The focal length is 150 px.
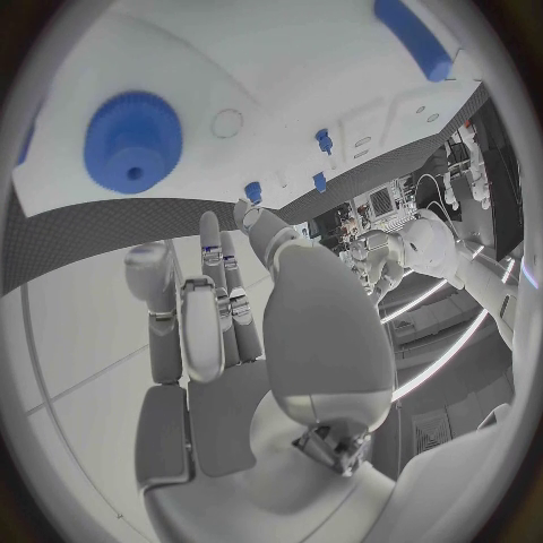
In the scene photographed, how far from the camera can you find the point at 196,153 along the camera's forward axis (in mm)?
103

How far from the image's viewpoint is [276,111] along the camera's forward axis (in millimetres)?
92

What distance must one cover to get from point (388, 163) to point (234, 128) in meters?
0.414

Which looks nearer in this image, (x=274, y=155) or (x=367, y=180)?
(x=274, y=155)

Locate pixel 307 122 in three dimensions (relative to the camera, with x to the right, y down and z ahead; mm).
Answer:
(37, -111, 114)

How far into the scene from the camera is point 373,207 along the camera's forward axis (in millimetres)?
2461

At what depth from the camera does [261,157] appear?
5.74 inches

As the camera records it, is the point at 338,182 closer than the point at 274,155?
No

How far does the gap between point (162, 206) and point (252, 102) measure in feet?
0.461

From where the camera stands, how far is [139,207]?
12.9cm

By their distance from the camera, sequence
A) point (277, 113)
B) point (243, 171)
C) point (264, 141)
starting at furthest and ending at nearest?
point (243, 171) > point (264, 141) > point (277, 113)

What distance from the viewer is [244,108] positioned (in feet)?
0.267

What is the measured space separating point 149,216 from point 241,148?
133mm

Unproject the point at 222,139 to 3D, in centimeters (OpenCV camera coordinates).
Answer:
(-3.6, -8.4, 10.2)

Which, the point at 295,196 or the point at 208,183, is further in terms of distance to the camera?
the point at 295,196

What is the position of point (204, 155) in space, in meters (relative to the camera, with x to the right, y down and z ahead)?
(-0.054, -0.079, 0.110)

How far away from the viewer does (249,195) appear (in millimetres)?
193

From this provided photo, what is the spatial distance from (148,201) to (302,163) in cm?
19.6

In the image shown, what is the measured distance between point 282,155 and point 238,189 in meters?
0.069

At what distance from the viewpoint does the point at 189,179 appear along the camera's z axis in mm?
130

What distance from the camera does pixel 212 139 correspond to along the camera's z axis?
0.319 ft

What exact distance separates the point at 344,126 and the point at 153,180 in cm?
18.5

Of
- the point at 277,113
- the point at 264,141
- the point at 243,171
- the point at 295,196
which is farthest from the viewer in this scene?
the point at 295,196
